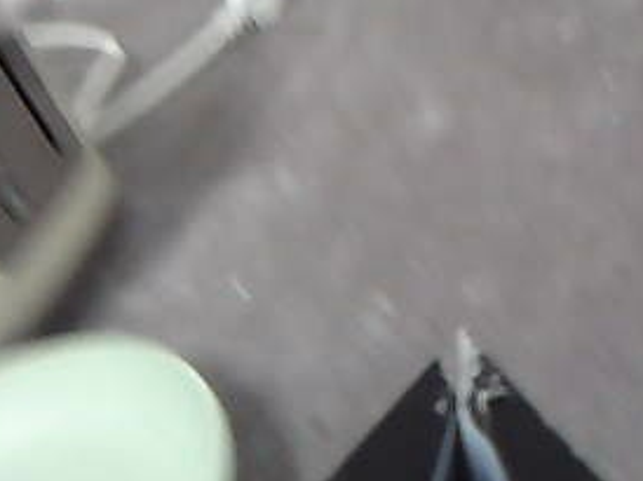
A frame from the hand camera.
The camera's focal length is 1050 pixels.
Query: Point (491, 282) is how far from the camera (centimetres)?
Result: 38.0 centimetres
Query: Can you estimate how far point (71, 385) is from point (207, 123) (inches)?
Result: 8.8 inches
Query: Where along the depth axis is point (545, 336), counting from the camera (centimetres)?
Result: 34.7 centimetres
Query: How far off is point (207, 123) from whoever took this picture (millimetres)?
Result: 596 millimetres
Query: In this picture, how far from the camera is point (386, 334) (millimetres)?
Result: 382 millimetres
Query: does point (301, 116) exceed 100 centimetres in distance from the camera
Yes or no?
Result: no
